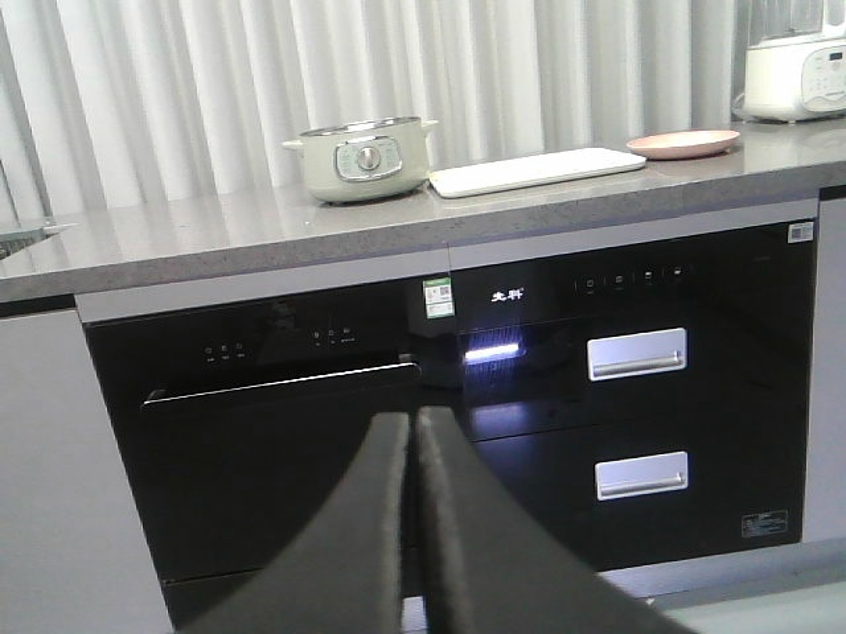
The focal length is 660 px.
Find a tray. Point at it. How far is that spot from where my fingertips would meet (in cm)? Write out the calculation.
Where the fingertips would meet: pixel (408, 454), depth ≈ 12.0 cm
Tray: pixel (536, 169), depth ≈ 125.2 cm
Ahead = object depth − fingertip depth = 125.2 − 12.0 = 113.2 cm
Right of the fingertips ≈ 24.5 cm
Down from the fingertips ≈ -26.1 cm
Distance = √(ahead² + right² + down²) = √(113.2² + 24.5² + (-26.1)²) = 118.7 cm
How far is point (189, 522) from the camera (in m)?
1.118
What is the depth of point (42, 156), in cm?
156.5
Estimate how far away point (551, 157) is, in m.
1.380
